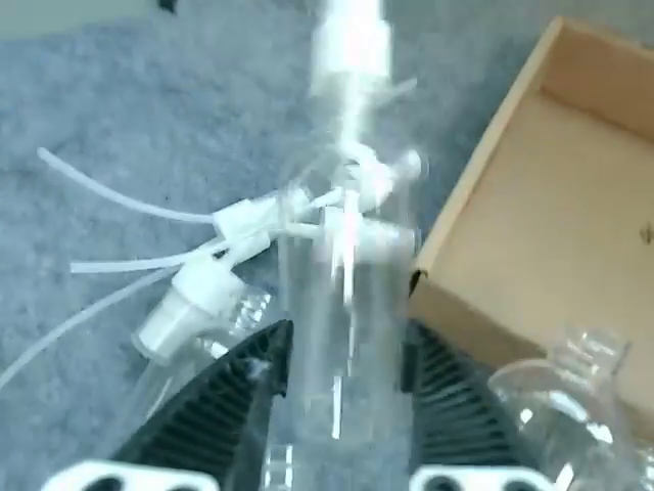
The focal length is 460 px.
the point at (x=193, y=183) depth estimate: 21.1 cm
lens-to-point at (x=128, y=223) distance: 20.1 cm
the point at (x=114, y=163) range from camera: 21.4 cm
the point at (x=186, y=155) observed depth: 21.8 cm
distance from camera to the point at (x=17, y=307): 18.2 cm
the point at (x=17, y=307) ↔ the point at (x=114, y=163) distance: 7.4 cm
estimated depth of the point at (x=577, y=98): 23.5 cm
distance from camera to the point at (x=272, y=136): 22.6 cm
